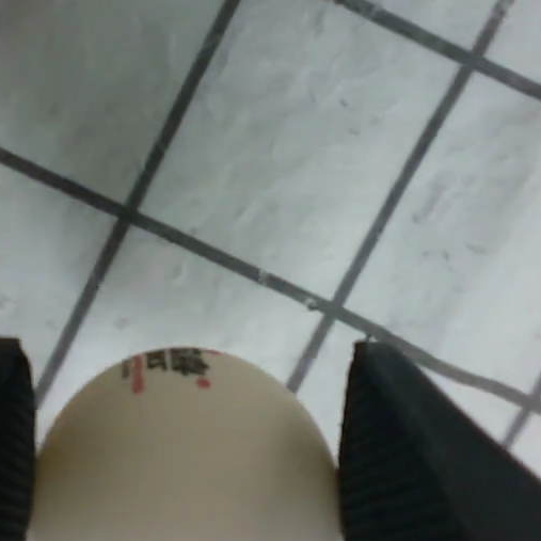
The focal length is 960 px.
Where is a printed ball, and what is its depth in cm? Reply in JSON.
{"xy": [186, 459], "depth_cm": 9.7}
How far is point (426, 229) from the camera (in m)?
0.156
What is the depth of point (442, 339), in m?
0.160
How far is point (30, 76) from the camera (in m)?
0.152
